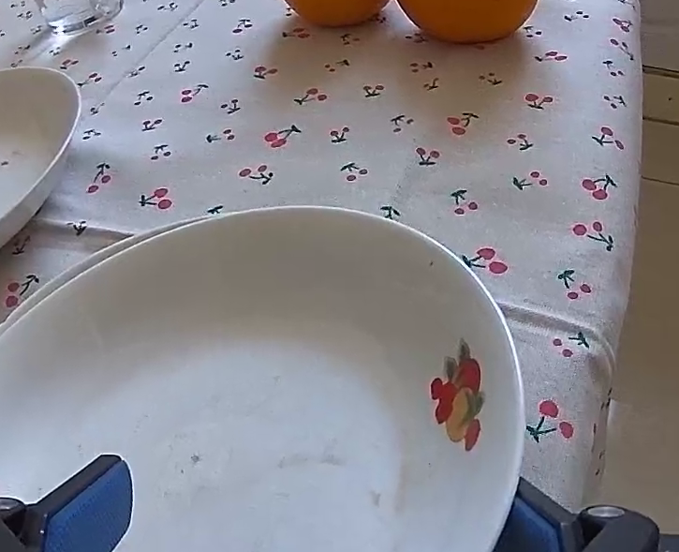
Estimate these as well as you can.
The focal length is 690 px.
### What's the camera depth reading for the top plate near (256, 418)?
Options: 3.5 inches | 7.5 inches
7.5 inches

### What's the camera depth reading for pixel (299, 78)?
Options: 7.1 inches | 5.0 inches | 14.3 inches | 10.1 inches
14.3 inches

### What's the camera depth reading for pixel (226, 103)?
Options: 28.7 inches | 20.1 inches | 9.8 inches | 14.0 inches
14.0 inches

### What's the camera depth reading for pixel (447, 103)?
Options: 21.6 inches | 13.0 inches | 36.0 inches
13.0 inches

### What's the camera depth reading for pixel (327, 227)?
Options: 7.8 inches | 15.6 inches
7.8 inches

